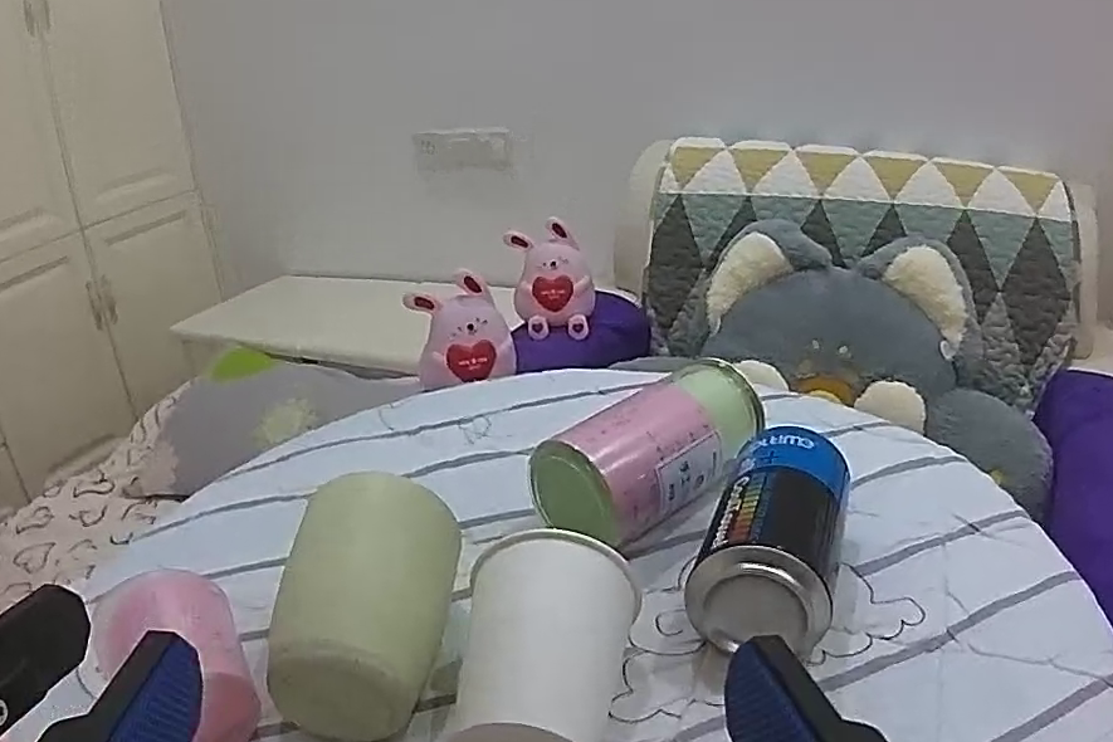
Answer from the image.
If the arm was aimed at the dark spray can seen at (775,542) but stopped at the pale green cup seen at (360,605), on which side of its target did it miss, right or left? Left.
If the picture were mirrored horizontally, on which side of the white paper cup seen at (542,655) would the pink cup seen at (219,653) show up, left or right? Right.
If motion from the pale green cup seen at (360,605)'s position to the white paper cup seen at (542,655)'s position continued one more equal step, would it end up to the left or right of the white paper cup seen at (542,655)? Right.
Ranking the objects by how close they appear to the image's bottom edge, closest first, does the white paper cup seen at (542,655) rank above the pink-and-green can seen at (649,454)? Yes.
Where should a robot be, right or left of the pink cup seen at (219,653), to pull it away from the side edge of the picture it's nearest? Right.
